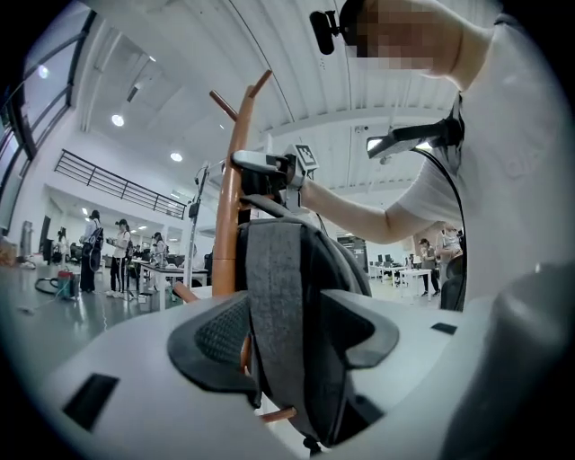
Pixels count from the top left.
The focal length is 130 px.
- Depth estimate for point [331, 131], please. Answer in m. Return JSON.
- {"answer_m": 1.52}
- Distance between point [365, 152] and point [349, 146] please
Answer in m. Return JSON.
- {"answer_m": 0.31}
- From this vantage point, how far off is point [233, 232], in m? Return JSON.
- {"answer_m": 0.17}
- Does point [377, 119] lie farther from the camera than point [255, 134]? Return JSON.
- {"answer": false}
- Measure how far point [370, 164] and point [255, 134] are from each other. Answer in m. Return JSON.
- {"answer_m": 2.00}
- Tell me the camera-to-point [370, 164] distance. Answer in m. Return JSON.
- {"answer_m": 2.09}
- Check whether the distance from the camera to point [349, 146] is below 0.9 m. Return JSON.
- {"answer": false}
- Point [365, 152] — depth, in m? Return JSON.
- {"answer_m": 1.81}
